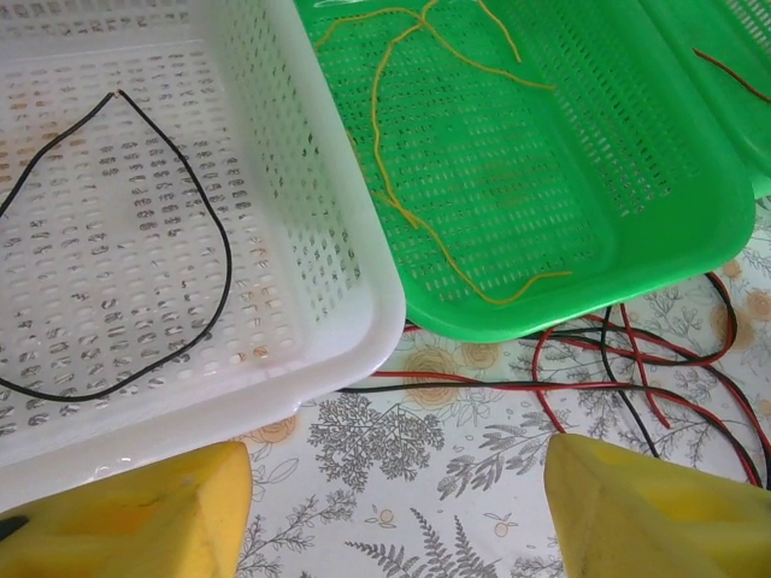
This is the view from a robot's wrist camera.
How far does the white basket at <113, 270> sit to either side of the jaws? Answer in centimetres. left 17.9 centimetres
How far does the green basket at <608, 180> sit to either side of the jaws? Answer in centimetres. right 17.6 centimetres
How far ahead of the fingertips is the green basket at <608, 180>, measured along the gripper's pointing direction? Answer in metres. roughly 0.313 metres
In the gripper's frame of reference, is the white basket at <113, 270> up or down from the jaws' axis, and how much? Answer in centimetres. down 4.7 centimetres
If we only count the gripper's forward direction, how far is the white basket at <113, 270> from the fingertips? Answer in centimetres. roughly 20.3 centimetres
